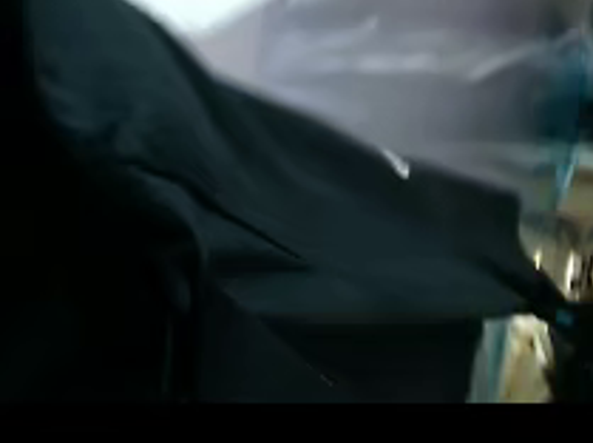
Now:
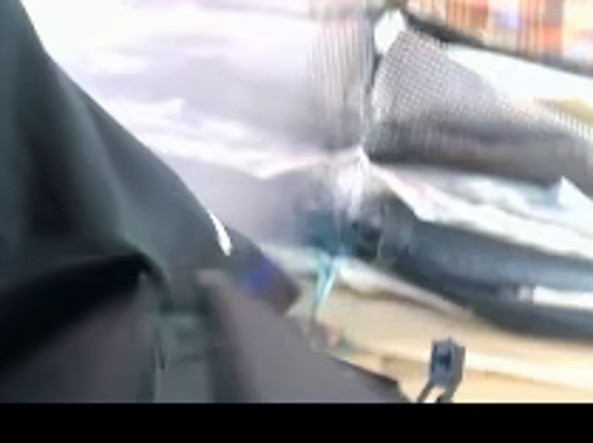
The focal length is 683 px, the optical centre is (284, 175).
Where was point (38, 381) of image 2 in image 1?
on the gripper
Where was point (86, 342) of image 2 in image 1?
on the gripper
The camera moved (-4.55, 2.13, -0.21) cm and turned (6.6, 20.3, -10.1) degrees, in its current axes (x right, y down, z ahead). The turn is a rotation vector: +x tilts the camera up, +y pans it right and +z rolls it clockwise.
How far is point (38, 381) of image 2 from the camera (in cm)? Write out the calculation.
Match in image 1: it moves with the camera, so can't triangulate
Depth ≈ 10.3 cm
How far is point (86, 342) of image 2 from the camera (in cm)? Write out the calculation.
Match in image 1: it moves with the camera, so can't triangulate
Depth ≈ 11.8 cm
